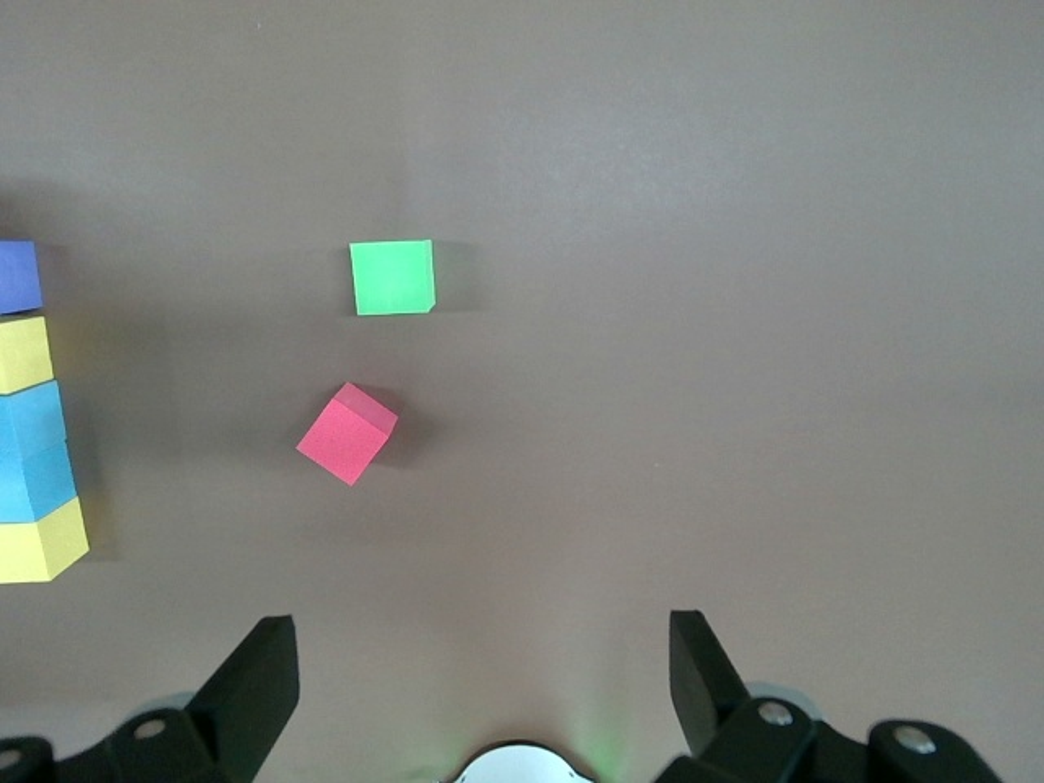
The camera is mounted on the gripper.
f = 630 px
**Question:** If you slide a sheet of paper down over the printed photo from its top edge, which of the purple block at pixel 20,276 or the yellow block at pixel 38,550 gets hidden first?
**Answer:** The purple block.

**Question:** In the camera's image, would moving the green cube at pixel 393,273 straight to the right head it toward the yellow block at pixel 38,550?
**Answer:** No.

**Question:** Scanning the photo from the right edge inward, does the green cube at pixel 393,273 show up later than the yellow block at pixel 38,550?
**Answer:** No.

